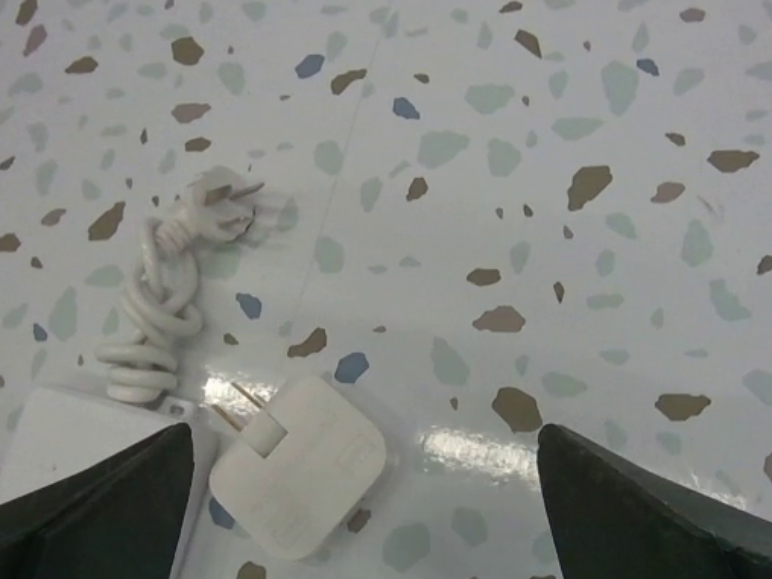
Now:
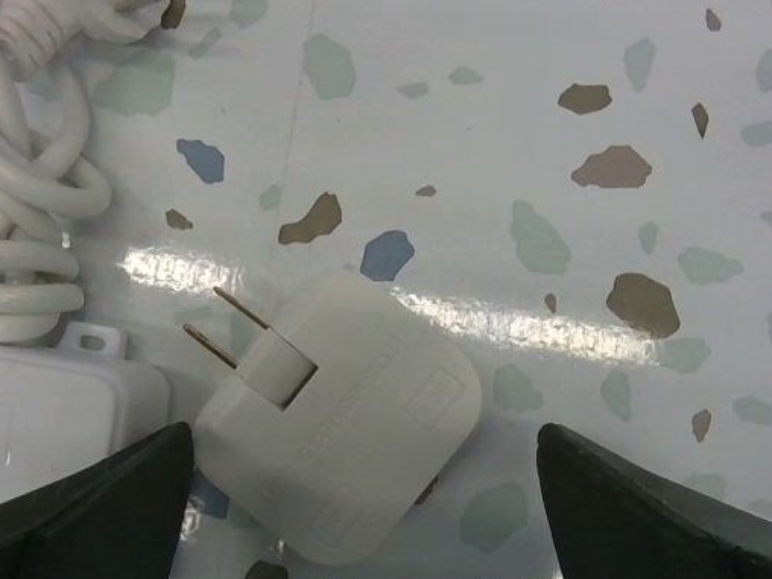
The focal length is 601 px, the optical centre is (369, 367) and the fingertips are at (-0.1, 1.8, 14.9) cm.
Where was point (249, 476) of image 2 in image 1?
[243, 501]
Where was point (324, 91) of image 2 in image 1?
[324, 268]
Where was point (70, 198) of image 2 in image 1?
[178, 324]
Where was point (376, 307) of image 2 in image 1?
[325, 395]
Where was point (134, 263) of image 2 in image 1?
[207, 365]
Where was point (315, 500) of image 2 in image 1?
[278, 518]
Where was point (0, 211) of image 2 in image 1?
[140, 329]
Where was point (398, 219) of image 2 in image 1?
[361, 345]
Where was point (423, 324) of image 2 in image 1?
[354, 407]
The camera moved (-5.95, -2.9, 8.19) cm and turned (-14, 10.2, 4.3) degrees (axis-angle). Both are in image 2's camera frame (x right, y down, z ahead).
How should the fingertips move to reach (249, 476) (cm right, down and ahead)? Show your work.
Match in image 1: (243, 501)
Lens distortion: small
Corrected for the turn = (243, 501) rotated by (14, -10.2, -4.3) degrees = (136, 368)
Disparity in x = 136 - 249 = -113 px
Pixels from centre = 136 - 369 = -233 px
Depth = (focal length * move right - pixels from centre * move ahead) / disparity = (601 * (-5.95) - (-233) * 8.19) / (-113) = (-3575.95 - (-1908.27)) / (-113) = -1667.68 / (-113) = 14.8 cm
Right of the camera = (x - centre x) * depth / focal length = (249 - 369) * 14.8 / 601 = -3.0 cm
Down from the camera = (y - centre y) * depth / focal length = (476 - 367) * 14.8 / 601 = 2.7 cm
From the fingertips = (right, down, depth) - fingertips = (-3.0, 2.7, 14.8) - (-0.1, 1.8, 14.9) = (-2.9, 0.9, -0.1) cm
Would closing now pinch that exact spot? maybe
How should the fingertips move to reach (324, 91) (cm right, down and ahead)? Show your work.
Match in image 1: (324, 268)
Lens distortion: small
Corrected for the turn = (324, 268) rotated by (14, -10.2, -4.3) degrees = (191, 110)
Disparity in x = 191 - 324 = -133 px
Pixels from centre = 191 - 369 = -178 px
Depth = (focal length * move right - pixels from centre * move ahead) / disparity = (601 * (-5.95) - (-178) * 8.19) / (-133) = (-3575.95 - (-1457.82)) / (-133) = -2118.13 / (-133) = 15.9 cm
Right of the camera = (x - centre x) * depth / focal length = (324 - 369) * 15.9 / 601 = -1.2 cm
Down from the camera = (y - centre y) * depth / focal length = (91 - 367) * 15.9 / 601 = -7.3 cm
From the fingertips = (right, down, depth) - fingertips = (-1.2, -7.3, 15.9) - (-0.1, 1.8, 14.9) = (-1.1, -9.1, 1.0) cm
Would closing now pinch that exact spot? no
